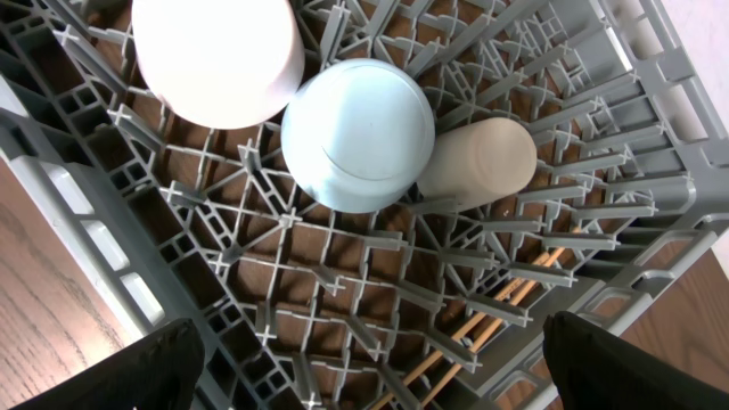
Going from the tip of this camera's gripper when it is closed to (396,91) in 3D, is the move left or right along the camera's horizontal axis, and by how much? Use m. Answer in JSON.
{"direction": "right", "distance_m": 0.022}

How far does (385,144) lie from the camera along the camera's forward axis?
257mm

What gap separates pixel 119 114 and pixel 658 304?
1.910 feet

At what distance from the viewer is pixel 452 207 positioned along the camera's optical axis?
0.307 meters

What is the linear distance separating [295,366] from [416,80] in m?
0.279

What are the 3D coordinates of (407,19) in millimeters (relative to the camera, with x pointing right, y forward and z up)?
(40, 368, 186)

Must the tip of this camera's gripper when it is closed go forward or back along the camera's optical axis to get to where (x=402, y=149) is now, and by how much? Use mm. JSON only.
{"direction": "forward", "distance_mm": 165}

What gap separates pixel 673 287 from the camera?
442mm

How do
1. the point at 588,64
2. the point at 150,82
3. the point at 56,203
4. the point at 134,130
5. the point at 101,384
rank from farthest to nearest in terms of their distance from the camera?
the point at 588,64, the point at 134,130, the point at 150,82, the point at 56,203, the point at 101,384

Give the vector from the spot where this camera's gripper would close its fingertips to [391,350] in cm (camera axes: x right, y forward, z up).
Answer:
(2.3, 24.4, -9.9)

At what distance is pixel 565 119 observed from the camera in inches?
14.13

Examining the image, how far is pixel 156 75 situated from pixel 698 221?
1.587 feet

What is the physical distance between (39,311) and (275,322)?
0.175 meters

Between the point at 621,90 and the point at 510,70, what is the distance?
12.4cm

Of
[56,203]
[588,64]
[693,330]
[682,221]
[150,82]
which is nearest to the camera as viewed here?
[56,203]

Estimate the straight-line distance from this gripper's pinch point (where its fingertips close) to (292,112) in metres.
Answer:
0.198

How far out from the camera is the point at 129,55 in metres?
0.292

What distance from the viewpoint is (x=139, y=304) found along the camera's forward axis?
235 millimetres

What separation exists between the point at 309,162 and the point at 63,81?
0.696 ft

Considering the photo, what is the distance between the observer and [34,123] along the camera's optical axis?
239 mm

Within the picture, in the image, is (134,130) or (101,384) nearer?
(101,384)

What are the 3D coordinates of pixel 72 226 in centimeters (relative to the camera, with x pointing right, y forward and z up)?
(-16.6, 20.6, -1.2)

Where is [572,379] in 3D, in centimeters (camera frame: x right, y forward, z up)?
(4.3, 7.7, -3.6)

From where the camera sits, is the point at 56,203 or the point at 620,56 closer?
the point at 56,203

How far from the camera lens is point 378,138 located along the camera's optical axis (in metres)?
0.255

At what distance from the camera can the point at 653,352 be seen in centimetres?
42.7
